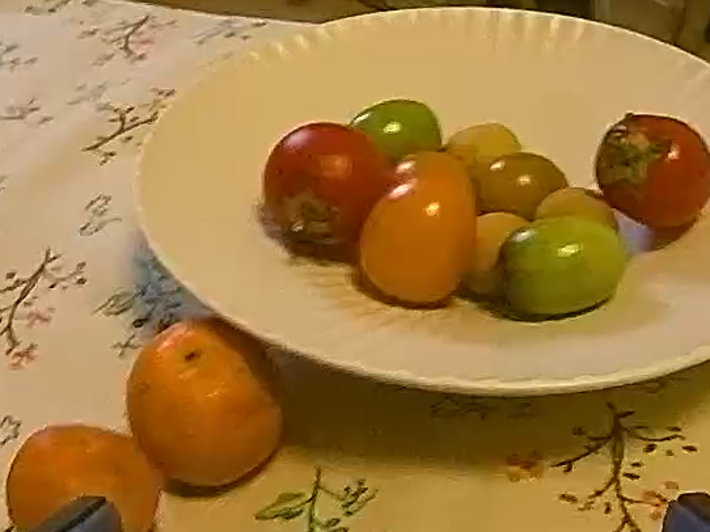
Input: Does the white plate @ <556, 79> need to be pushed right or left to be horizontally centred in the photo? Answer in JSON.
Output: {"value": "left"}
Input: For grasp planning: is the width of the green tomato @ <563, 262> less than 20 millimetres? Answer in JSON.
Output: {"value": false}
Input: In the image, is the white plate @ <556, 79> up or down from the green tomato @ <563, 262>? Answer in JSON.
Output: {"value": "up"}
